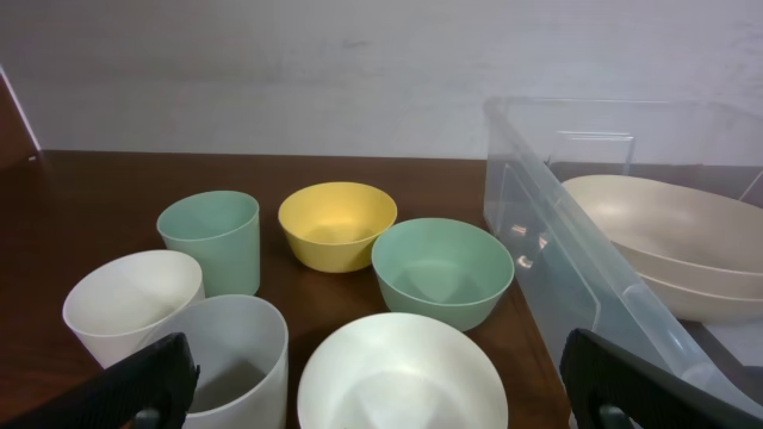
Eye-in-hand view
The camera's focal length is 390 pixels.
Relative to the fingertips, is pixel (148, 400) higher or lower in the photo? lower
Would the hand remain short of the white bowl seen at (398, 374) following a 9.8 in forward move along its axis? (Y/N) N
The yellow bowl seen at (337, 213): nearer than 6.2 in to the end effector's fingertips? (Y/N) N
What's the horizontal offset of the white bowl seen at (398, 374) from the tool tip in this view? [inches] right by 0.5 in
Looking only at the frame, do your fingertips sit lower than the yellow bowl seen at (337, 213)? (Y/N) Y
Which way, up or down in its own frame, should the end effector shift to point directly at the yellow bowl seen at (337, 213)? down
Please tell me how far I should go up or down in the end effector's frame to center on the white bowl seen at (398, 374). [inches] down by 5.9 in
